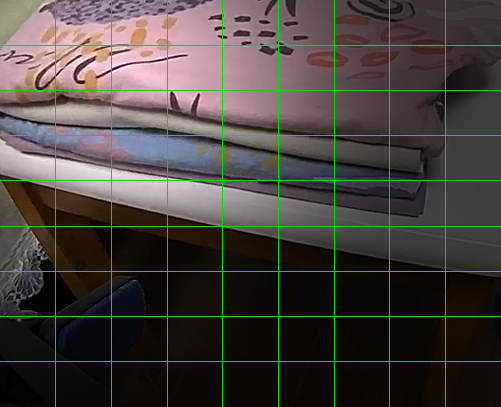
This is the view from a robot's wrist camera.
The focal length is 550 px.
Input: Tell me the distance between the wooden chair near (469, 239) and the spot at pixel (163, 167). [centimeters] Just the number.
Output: 16.0
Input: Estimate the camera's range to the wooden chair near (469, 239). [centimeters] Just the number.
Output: 24.3
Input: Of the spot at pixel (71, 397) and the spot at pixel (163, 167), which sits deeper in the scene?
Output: spot at pixel (163, 167)
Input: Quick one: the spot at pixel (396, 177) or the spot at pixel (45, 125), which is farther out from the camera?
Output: spot at pixel (45, 125)
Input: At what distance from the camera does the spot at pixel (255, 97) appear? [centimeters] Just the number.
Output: 25.3
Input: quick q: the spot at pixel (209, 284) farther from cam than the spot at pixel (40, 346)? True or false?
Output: True
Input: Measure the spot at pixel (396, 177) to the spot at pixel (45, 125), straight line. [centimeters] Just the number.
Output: 19.8
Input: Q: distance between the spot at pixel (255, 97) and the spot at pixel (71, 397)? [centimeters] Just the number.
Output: 19.9
